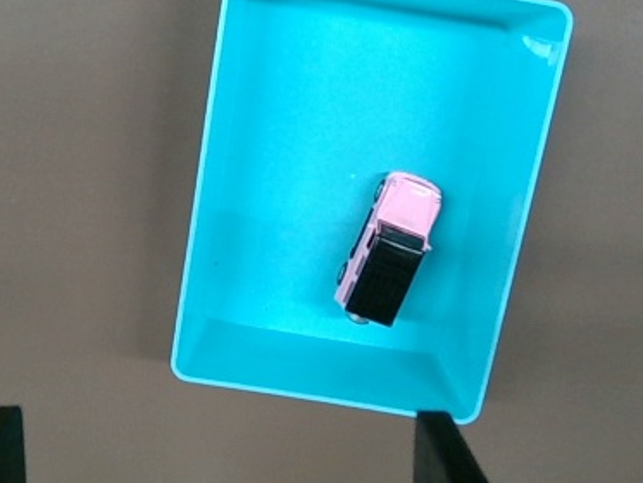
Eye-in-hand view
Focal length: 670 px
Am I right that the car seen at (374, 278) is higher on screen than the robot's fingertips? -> Yes.
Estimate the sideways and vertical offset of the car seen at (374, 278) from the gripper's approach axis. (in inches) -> Go 3.9 in to the right and 2.4 in down.
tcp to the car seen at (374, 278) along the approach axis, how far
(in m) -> Approx. 0.372 m.
